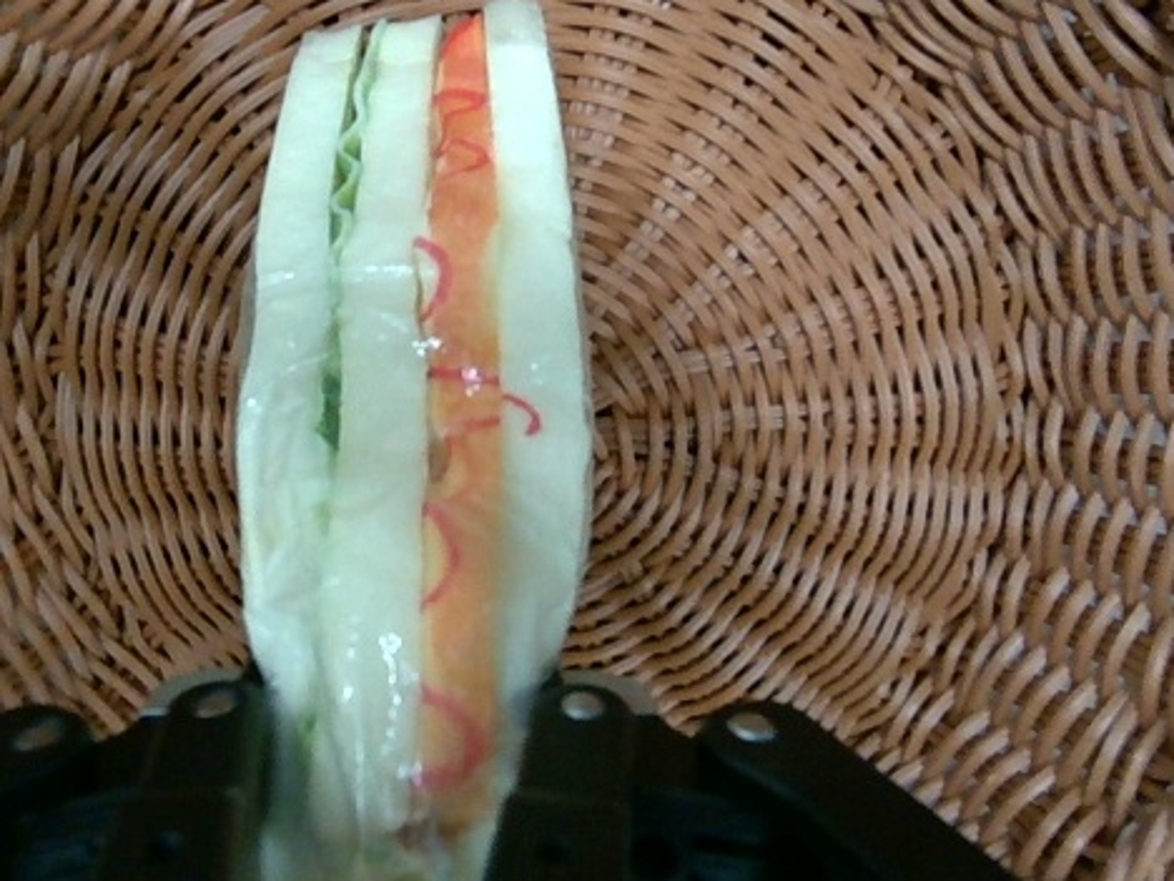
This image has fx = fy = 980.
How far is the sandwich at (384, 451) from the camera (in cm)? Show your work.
Real size ≈ 4.8 cm
Endpoints: (237, 451), (588, 451)
Size in the image = 588 - 237 = 351 px
Depth = focal length × real size / size in the image = 980 × 4.8 / 351 = 13.4 cm
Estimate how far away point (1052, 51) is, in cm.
17.2
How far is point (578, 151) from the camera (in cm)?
20.6
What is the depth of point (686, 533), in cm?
22.1
